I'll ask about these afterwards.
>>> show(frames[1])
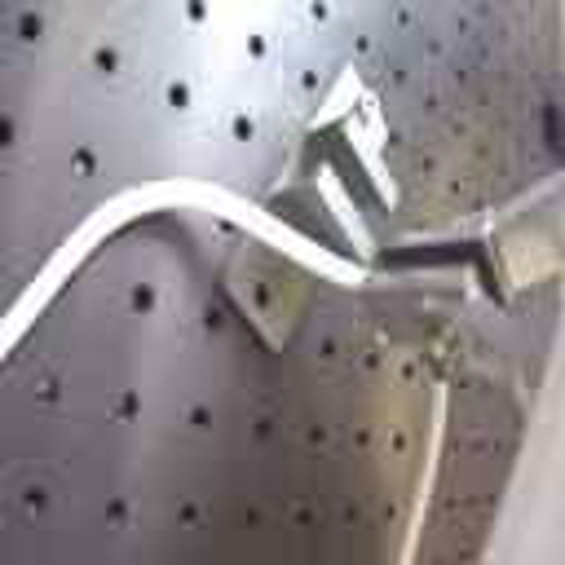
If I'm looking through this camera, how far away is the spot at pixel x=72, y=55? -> 11.7cm.
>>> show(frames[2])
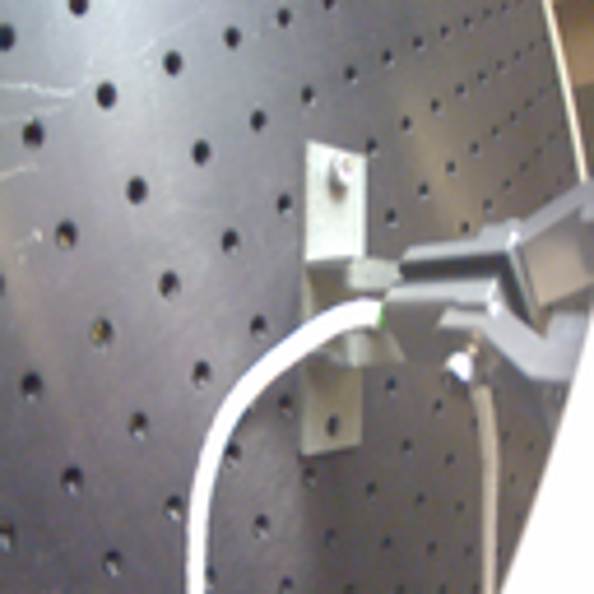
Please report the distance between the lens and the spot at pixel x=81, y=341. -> 13.3cm.
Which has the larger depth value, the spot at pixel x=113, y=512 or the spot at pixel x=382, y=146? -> The spot at pixel x=382, y=146.
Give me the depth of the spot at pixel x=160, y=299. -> 14.7cm.
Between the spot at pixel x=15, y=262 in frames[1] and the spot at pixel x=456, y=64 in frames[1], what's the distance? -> 22.1cm.
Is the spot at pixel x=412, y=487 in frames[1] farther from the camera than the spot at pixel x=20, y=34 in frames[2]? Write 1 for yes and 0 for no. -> 1
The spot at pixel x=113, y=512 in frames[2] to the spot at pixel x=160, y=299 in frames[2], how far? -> 5.2cm.
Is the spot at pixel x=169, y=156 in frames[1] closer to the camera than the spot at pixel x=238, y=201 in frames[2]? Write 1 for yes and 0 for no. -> 1
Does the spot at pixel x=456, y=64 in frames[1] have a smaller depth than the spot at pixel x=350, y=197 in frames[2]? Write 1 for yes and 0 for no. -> 0
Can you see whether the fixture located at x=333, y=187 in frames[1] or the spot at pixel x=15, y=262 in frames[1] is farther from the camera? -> The fixture located at x=333, y=187 in frames[1].
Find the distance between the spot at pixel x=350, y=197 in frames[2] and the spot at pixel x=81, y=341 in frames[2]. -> 10.7cm.
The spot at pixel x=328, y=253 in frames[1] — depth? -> 14.4cm.
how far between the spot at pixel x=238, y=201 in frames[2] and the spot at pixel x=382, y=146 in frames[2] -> 7.3cm.
